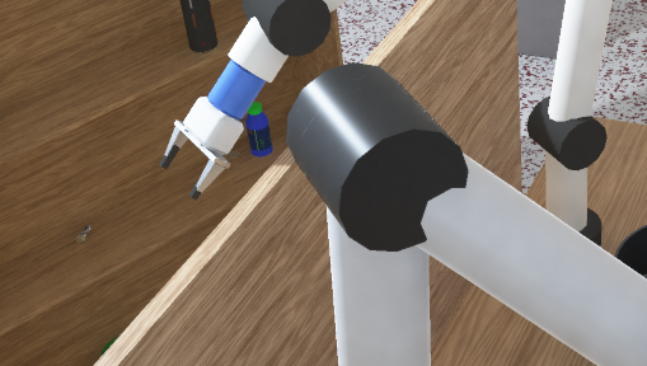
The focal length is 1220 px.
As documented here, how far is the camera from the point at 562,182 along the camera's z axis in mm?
1506

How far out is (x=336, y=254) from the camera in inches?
37.62

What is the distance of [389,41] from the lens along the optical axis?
4.710 ft

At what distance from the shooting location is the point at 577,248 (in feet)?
3.03

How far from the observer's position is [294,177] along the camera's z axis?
1254mm

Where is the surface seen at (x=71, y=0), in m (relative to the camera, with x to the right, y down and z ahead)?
(-0.452, -0.328, 2.228)

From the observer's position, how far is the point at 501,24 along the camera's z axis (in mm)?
1752

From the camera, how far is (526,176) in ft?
9.68

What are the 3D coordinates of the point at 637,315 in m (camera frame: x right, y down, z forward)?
(0.241, 0.102, 0.925)

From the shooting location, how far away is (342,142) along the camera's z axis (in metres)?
0.87

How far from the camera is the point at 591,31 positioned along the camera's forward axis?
139.6cm

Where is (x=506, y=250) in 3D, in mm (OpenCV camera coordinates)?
(137, 51, 907)
